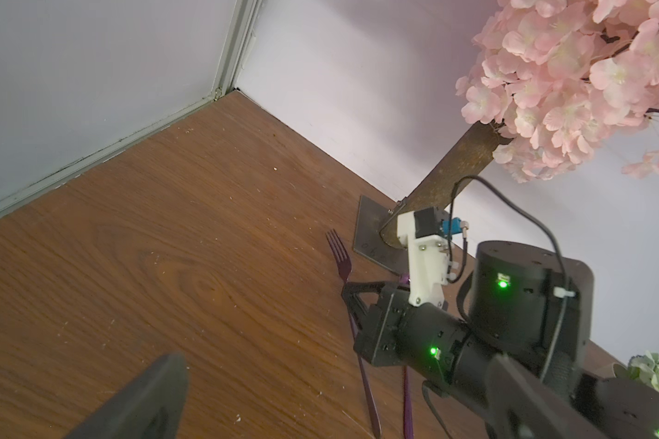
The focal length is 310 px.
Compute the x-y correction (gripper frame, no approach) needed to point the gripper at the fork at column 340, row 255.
Shift 1.1 cm to the right and 23.0 cm down.

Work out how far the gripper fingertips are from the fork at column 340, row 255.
Close to 40.6 cm.

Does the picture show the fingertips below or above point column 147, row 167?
The fingertips appear below point column 147, row 167 in the picture.

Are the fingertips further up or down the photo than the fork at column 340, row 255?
The fingertips are further down in the photo.

